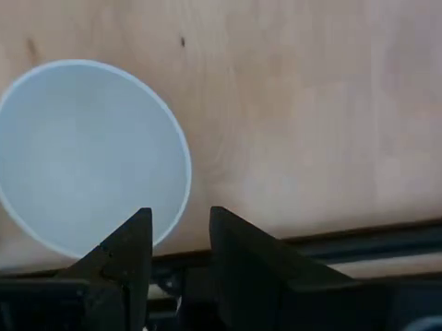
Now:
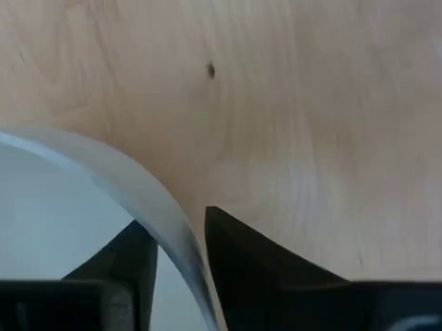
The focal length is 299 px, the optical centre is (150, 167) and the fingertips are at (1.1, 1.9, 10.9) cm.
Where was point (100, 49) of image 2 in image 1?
[119, 26]
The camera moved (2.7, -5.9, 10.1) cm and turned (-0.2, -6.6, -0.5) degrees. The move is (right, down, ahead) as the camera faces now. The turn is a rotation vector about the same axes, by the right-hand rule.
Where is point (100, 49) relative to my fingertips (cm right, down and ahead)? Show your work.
Same point in image 1: (119, 26)
Lens distortion: small
Without the rotation = (119, 26) rotated by (0.2, 6.6, 0.5) degrees = (155, 25)
Disparity in x = 155 − 100 = 55 px
Pixels from centre = 155 − 150 = 5 px
Depth = (focal length × move right − pixels from centre × move ahead) ÷ disparity = (299 × 2.7 − 5 × 10.1) ÷ 55 = (807.3 − 50.5) ÷ 55 = 756.8 ÷ 55 = 13.8 cm
Right of the camera = (x − centre x) × depth ÷ focal length = (100 − 150) × 13.8 ÷ 299 = -2.3 cm
Down from the camera = (y − centre y) × depth ÷ focal length = (49 − 167) × 13.8 ÷ 299 = -5.4 cm
Offset = (right, down, depth) − fingertips = (-2.3, -5.4, 13.8) − (1.1, 1.9, 10.9) = (-3.4, -7.3, 2.9) cm
If I closed now, would that point be between the fingertips? no
